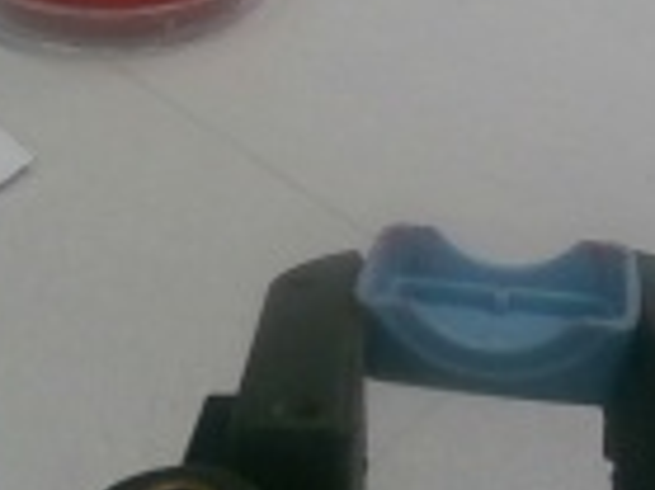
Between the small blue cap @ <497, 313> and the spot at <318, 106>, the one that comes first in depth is the small blue cap @ <497, 313>.
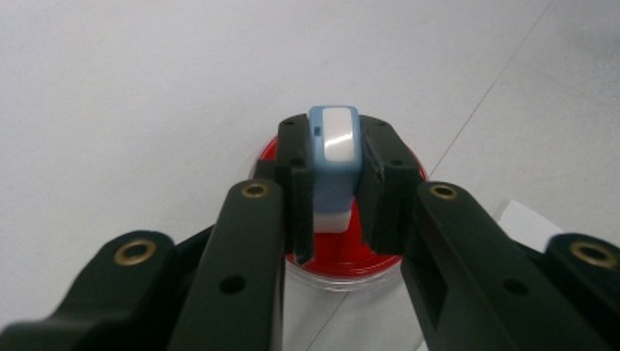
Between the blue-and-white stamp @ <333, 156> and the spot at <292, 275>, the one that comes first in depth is the blue-and-white stamp @ <333, 156>.
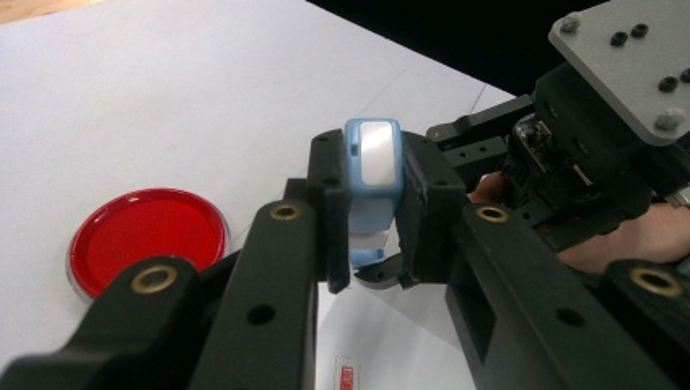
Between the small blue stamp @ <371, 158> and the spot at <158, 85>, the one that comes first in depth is the small blue stamp @ <371, 158>.
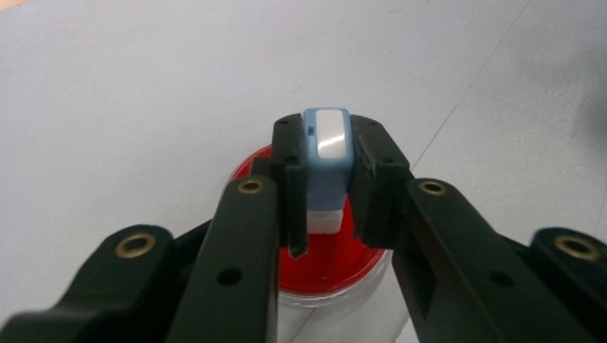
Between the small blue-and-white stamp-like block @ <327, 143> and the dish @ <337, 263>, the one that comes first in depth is the small blue-and-white stamp-like block.
